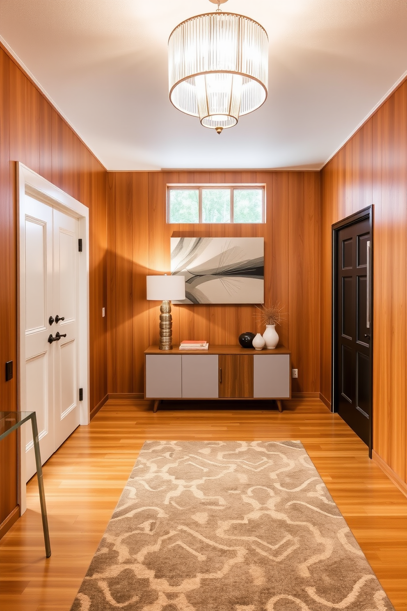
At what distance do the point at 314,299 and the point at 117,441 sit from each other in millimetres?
2761

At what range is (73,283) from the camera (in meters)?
3.96

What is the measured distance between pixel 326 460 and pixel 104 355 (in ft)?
8.97

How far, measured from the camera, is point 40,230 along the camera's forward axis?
10.0 ft

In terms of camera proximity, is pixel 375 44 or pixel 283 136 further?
pixel 283 136

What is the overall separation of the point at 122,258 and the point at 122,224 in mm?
406

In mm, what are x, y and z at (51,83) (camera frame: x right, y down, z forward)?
(-1014, -1476, 2803)

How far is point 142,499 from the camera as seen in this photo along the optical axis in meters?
2.61

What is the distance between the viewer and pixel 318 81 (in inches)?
110

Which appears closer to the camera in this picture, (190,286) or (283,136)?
(283,136)

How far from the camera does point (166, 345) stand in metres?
4.61

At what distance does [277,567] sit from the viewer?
1.96 m

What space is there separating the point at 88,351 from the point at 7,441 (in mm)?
1808

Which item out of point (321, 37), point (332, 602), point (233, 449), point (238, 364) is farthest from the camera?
point (238, 364)

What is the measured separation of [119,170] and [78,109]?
170 centimetres

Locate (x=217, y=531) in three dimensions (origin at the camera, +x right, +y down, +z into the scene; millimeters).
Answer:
(76, 1216, 2258)

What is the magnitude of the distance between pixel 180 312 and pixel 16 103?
9.61 ft

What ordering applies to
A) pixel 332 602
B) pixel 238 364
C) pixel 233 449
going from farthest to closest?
pixel 238 364 > pixel 233 449 > pixel 332 602

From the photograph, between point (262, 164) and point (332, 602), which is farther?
point (262, 164)

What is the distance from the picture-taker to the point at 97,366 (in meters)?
4.56

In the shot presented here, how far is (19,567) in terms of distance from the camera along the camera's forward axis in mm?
1996

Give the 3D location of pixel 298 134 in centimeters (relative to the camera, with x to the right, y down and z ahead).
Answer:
(85, -153, 376)

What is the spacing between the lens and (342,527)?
230 centimetres
